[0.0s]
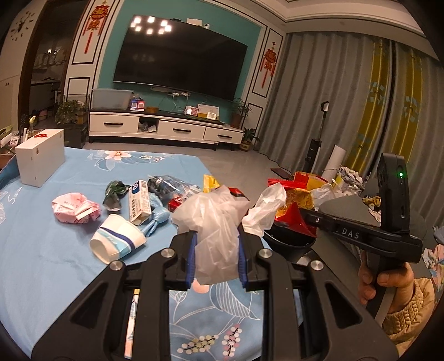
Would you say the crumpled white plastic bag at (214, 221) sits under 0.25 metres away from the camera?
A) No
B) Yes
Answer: B)
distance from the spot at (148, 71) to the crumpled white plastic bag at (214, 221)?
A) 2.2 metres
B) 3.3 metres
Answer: A)
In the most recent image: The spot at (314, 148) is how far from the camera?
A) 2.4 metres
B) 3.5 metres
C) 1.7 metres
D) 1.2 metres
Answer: C)
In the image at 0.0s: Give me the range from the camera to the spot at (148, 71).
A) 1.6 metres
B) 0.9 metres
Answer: A)
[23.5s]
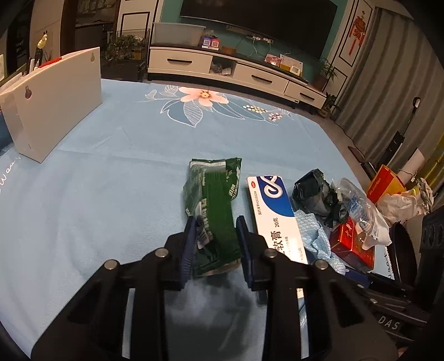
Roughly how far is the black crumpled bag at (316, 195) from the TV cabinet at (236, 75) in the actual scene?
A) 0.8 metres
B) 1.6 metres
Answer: B)
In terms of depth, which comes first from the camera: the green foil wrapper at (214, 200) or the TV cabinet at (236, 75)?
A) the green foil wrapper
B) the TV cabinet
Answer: A)
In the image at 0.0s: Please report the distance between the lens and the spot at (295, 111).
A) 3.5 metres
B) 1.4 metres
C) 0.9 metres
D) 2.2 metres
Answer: D)
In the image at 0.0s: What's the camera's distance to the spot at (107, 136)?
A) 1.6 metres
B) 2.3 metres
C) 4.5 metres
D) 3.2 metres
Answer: A)
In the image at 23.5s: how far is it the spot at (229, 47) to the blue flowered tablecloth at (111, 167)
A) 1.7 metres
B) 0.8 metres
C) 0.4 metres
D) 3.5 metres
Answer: A)
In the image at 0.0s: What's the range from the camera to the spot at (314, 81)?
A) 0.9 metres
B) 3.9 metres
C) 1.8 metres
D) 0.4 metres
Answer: C)
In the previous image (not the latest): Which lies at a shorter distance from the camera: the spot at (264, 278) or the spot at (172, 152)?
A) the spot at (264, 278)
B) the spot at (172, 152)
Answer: A)
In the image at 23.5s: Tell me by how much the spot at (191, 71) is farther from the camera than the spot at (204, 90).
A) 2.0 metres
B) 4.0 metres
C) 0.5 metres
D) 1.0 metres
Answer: D)
